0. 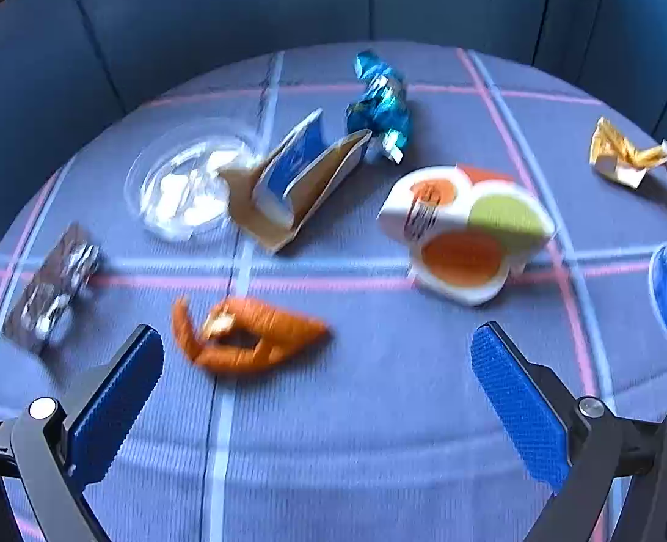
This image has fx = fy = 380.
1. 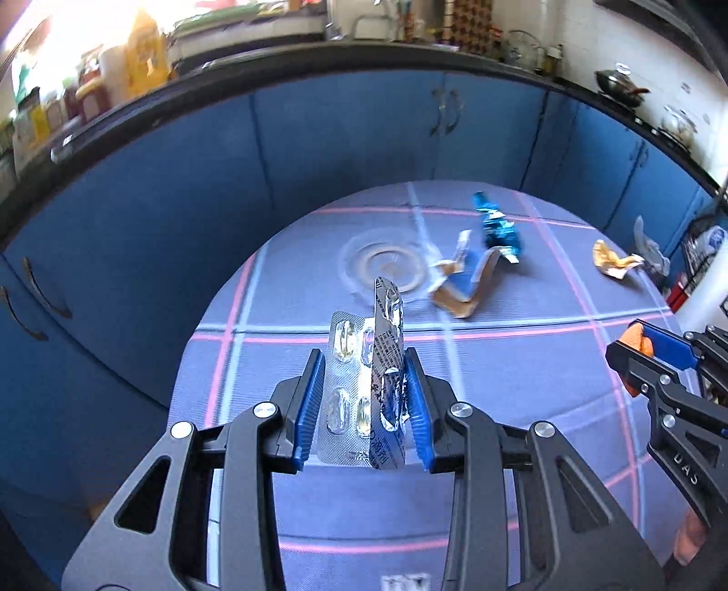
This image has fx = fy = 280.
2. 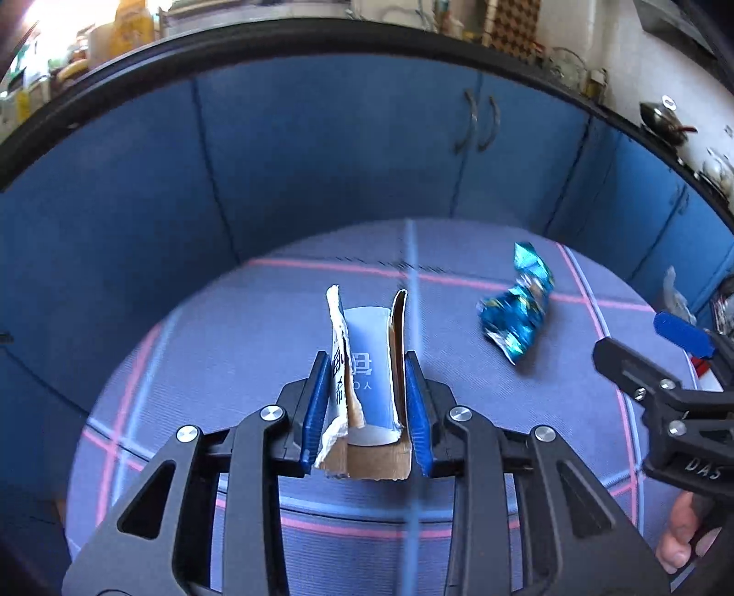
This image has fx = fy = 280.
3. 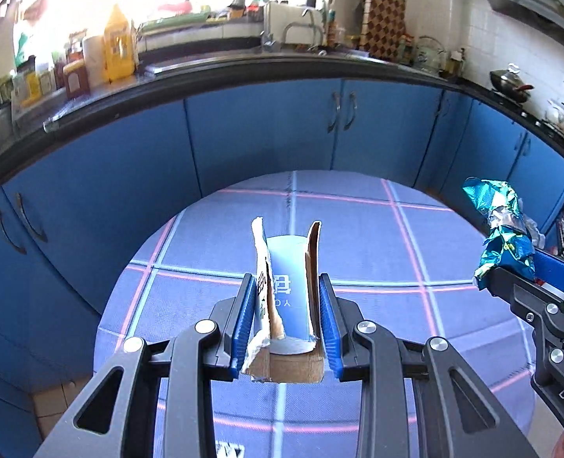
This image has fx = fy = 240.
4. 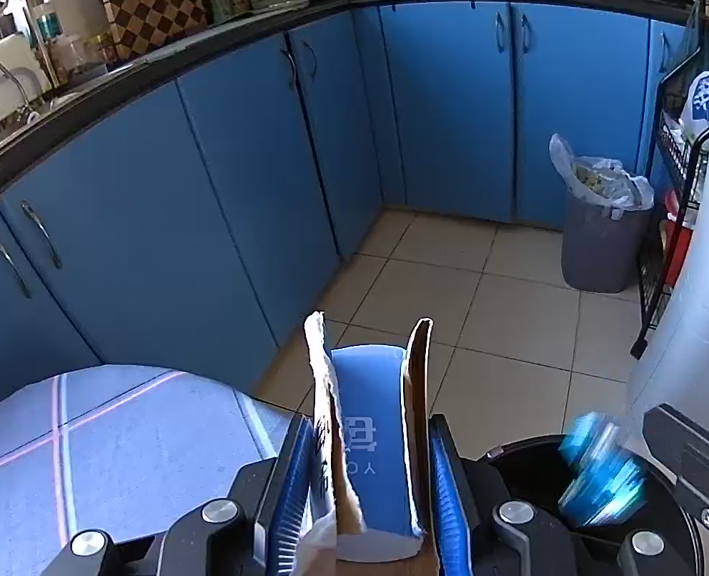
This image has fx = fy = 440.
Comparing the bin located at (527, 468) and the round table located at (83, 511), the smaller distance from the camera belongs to the round table.
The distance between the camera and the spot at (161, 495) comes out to 10 inches.
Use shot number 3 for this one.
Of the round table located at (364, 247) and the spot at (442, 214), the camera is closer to the round table located at (364, 247).
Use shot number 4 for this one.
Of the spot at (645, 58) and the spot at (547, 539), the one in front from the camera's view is the spot at (547, 539).
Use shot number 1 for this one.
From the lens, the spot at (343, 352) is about 5 inches away.
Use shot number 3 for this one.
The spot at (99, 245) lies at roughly 14 inches from the camera.
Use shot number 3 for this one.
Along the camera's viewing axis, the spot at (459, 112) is 40 inches out.
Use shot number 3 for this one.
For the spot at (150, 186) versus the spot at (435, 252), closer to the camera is the spot at (435, 252).
